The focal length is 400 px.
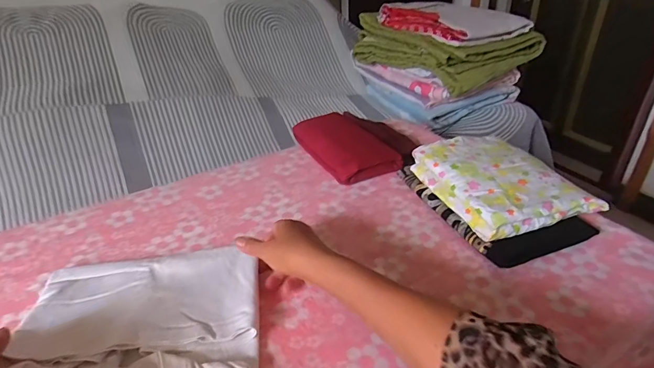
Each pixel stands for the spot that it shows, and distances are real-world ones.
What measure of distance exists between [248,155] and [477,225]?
0.824 m

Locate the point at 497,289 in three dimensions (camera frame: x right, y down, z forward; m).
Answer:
(0.211, 0.130, 0.499)

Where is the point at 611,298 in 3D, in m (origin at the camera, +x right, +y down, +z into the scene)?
(0.343, 0.138, 0.483)

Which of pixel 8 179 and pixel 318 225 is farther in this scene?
pixel 8 179

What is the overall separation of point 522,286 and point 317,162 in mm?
419

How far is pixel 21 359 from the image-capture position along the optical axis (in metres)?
0.400

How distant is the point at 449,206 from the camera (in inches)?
23.68

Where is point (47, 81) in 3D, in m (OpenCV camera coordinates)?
(-0.802, -0.294, 1.153)

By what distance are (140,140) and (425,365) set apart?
104.4cm

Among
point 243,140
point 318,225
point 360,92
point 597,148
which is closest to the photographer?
point 318,225

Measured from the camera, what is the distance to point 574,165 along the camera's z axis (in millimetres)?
2102

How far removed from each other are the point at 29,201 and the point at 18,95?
324mm

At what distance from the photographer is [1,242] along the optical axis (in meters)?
0.607

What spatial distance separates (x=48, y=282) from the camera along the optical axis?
0.519m

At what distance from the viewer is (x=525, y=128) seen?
1263 mm

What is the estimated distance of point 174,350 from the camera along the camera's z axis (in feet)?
1.389

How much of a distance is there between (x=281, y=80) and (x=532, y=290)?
3.834 ft

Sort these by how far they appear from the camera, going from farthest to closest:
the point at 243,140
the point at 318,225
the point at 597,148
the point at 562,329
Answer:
1. the point at 597,148
2. the point at 243,140
3. the point at 318,225
4. the point at 562,329

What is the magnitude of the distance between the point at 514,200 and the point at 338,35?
1.230 metres

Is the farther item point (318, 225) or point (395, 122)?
point (395, 122)

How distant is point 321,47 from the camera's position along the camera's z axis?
62.25 inches

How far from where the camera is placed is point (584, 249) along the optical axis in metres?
0.559
